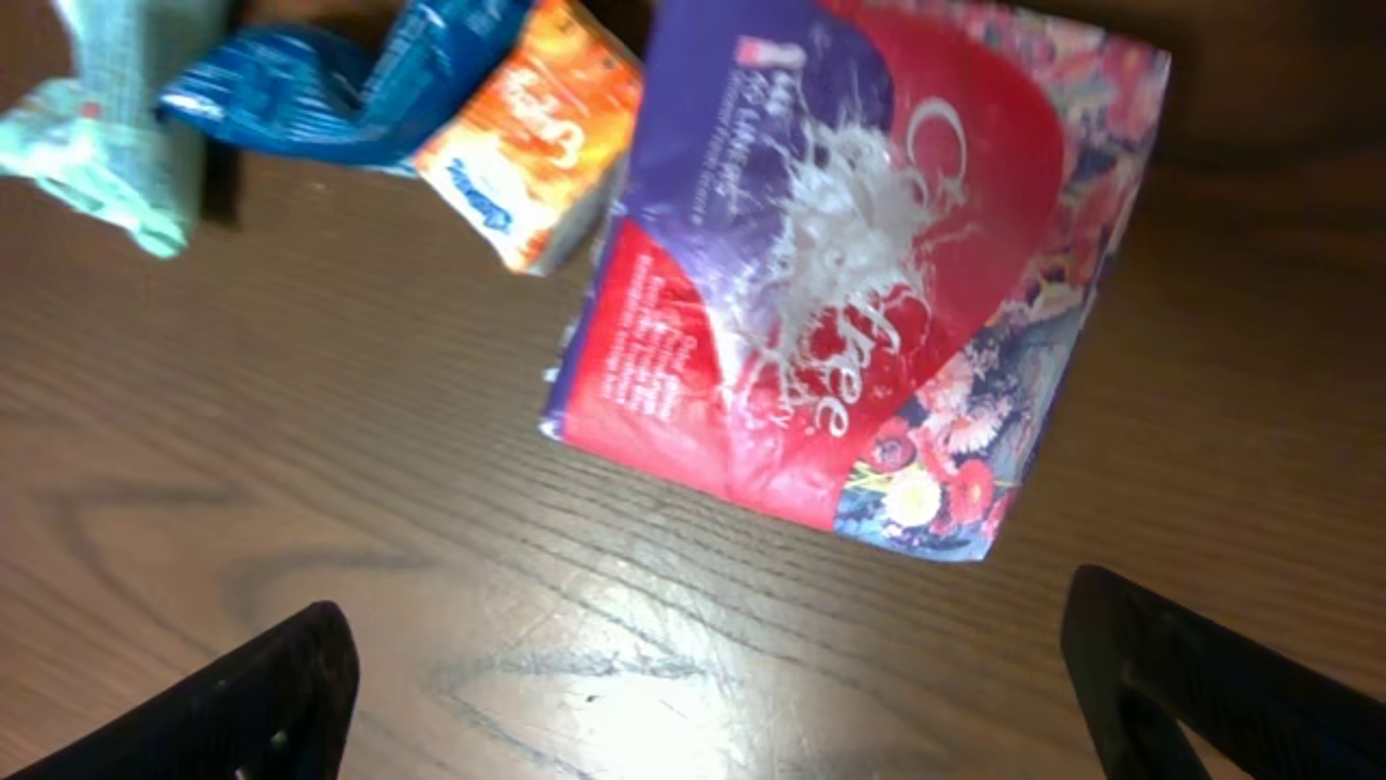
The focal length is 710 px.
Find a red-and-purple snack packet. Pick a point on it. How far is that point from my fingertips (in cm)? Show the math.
Where the fingertips would meet: at (685, 645), depth ~ 9.5 cm
Red-and-purple snack packet: at (893, 150), depth ~ 15.7 cm
Forward = object depth - fingertip depth = 15.7 - 9.5 = 6.2 cm
Right of the fingertips ~ 4.6 cm
Down from the fingertips ~ -8.8 cm
Total distance = sqrt(forward**2 + right**2 + down**2) = sqrt(6.2**2 + 4.6**2 + (-8.8)**2) = 11.7 cm
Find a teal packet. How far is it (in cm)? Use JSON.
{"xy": [109, 159], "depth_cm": 23.6}
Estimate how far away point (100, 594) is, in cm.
30.6
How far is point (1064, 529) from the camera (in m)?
0.212
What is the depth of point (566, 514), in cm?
24.9
